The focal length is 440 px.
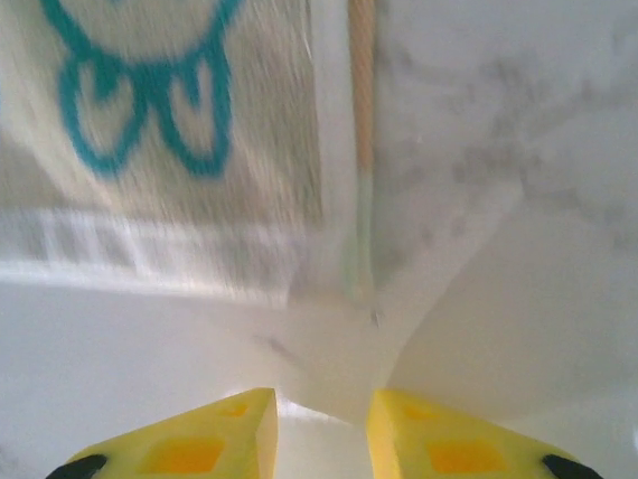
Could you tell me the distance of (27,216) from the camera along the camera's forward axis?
0.118 meters

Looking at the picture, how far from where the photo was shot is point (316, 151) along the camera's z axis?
0.286 feet

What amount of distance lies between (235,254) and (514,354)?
0.060 metres

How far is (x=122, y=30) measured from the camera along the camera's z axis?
9.6cm

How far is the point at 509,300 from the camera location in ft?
0.260

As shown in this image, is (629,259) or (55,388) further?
(55,388)

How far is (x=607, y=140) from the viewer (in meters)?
0.070

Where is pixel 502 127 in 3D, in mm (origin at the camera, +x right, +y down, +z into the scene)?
(31, -19, 75)

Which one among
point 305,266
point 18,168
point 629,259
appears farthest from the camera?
point 18,168

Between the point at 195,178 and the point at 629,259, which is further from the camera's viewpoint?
the point at 195,178

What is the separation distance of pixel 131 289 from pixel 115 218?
0.059 feet

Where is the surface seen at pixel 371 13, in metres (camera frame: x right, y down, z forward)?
(0.009, -0.041, 0.079)

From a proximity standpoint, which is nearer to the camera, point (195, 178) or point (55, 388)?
point (195, 178)

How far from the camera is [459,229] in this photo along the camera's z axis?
0.080 meters

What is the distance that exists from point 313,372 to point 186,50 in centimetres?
7.3

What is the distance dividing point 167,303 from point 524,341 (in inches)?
3.10

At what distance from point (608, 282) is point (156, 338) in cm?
9.8

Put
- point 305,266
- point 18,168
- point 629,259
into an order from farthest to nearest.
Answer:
point 18,168 → point 305,266 → point 629,259

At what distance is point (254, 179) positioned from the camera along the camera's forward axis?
93mm

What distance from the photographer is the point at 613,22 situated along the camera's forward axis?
6.7cm

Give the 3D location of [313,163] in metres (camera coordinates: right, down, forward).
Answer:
(-0.001, -0.015, 0.088)

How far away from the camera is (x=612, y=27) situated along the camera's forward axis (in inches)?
2.66

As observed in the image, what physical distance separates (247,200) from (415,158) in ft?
0.118
